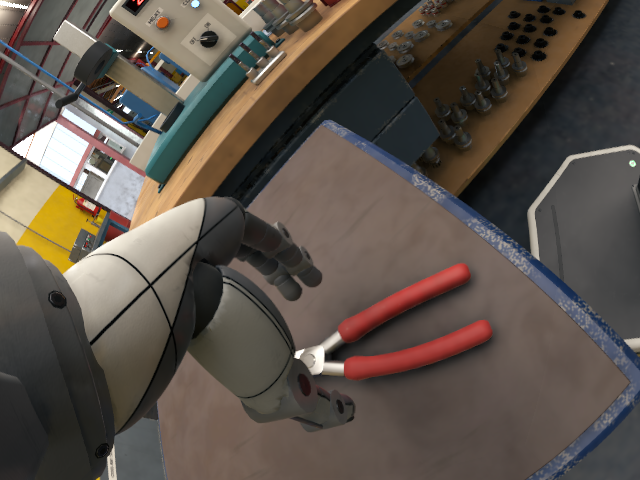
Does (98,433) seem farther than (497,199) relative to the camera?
No

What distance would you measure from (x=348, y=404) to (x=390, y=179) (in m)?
0.197

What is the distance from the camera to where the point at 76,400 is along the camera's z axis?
3.4cm

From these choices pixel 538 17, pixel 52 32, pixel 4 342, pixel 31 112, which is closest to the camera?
pixel 4 342

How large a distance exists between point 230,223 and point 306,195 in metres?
0.240

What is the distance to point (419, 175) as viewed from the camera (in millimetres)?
256

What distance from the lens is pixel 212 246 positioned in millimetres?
94

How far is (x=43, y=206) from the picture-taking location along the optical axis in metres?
2.821

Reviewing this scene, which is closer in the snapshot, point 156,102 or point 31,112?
point 156,102

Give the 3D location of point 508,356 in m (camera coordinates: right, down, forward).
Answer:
(0.108, 0.067, 0.142)

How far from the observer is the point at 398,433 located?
16.2 cm

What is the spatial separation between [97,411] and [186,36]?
2.158 ft

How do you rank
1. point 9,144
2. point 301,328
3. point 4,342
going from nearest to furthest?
point 4,342 → point 301,328 → point 9,144

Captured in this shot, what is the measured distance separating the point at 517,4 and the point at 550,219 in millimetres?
1325

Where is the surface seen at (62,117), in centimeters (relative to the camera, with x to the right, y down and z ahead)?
(-697.4, -331.8, 561.9)

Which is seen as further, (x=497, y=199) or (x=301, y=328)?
(x=497, y=199)

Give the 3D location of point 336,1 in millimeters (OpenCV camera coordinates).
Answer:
(31, -442, 439)

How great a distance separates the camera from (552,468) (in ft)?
0.307

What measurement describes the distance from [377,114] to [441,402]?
19.95 inches

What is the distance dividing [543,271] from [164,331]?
196 mm

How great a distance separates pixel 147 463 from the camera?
1303mm

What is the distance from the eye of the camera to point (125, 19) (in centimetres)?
39.6

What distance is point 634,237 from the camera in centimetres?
42.7
